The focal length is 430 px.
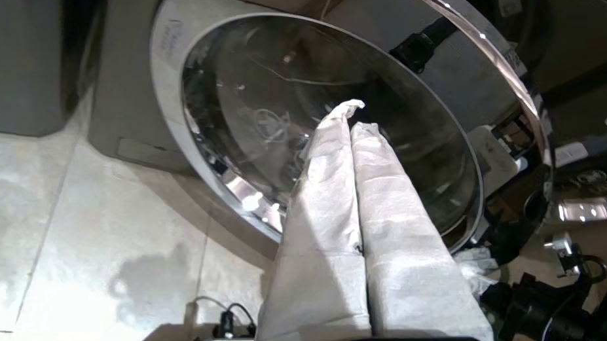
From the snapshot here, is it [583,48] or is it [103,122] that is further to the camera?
[103,122]

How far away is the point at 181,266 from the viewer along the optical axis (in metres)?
1.031

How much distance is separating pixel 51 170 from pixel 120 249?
24.0 cm

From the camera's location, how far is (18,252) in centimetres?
89.3

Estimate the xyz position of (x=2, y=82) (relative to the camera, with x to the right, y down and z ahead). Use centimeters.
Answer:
(-46.4, -13.7, 65.4)

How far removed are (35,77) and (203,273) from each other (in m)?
0.579

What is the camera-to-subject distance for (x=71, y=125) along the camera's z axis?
1.019 meters

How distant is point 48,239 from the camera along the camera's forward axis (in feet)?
3.035

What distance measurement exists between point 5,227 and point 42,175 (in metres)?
0.132

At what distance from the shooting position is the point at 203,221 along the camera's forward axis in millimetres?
1095

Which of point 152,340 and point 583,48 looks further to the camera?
point 152,340

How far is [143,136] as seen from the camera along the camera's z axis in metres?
0.833

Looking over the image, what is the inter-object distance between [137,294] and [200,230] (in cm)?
20.5

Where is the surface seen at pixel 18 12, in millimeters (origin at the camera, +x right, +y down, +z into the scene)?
(-354, -197, 523)

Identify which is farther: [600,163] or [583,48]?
[600,163]

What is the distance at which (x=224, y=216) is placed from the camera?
3.686 ft

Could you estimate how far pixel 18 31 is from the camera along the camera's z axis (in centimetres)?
55.7

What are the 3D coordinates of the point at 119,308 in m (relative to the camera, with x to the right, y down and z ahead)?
(-0.401, 0.301, 0.941)

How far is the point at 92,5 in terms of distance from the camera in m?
0.553

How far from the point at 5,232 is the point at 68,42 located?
0.502 m

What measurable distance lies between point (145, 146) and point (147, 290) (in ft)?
1.125
